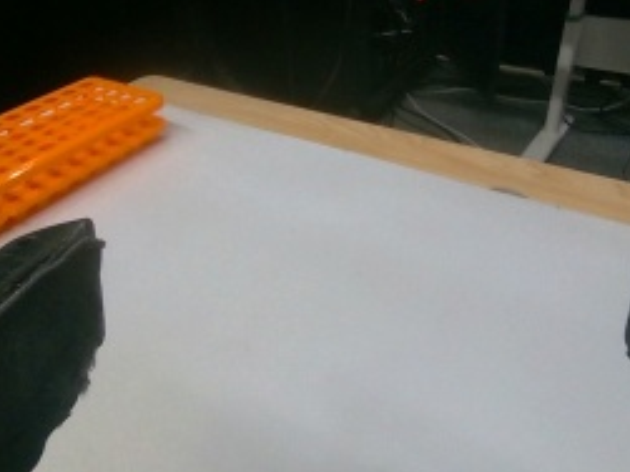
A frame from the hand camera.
**Point (553,141) is less than 400 cm from camera, true? Write 1 for yes and 0 for no.**
1

**Is the distance from the camera to the orange rack seen at (41,146) smaller than the distance from the camera to point (302,254)? Write 1 for yes and 0 for no.**
0

**Tell me how far into the scene point (530,284) sits, measured from the camera. A rough figure will do.**
37 cm

**Please verify whether the lens is less than 90 cm from point (99,89). Write 1 for yes and 0 for no.**
1

